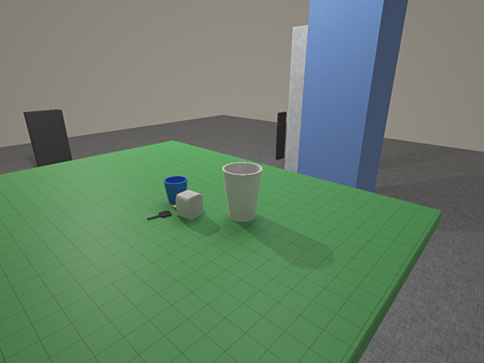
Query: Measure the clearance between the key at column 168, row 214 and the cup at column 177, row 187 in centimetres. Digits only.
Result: 3
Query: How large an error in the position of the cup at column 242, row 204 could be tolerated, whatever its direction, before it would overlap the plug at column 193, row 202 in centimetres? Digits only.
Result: 4
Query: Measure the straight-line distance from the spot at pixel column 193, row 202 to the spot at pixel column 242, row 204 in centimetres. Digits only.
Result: 9
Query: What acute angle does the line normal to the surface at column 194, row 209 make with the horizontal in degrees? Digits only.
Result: 0
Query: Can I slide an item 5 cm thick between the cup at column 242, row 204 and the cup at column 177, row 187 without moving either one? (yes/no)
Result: yes
